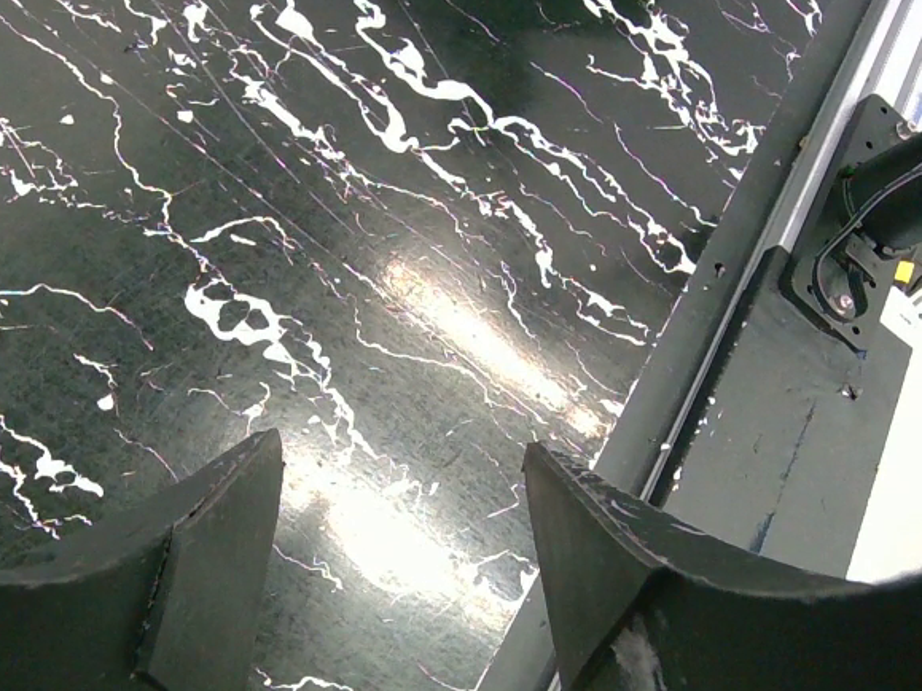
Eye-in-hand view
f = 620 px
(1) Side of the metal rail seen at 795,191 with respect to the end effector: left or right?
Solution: Should be right.
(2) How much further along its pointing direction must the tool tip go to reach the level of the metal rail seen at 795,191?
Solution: The metal rail seen at 795,191: 280 mm.
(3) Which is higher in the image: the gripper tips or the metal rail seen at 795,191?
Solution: The metal rail seen at 795,191 is higher in the image.
